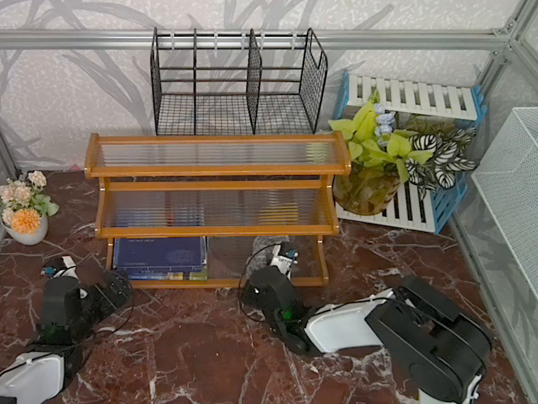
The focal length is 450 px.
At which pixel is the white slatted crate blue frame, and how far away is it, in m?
(411, 103), 0.987 m
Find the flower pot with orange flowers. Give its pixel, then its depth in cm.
(25, 212), 99.9 cm
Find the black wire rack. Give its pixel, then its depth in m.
(205, 81), 1.071 m
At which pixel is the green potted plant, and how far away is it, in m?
(379, 159), 0.927 m
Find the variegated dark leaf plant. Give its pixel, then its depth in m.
(446, 142), 0.913 m
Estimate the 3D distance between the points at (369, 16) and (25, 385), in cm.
93.5
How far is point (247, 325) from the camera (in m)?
0.95
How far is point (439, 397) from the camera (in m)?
0.52
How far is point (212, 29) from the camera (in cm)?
96.5
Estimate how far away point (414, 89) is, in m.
1.02
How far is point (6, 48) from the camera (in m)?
1.00
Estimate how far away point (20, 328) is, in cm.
94.2
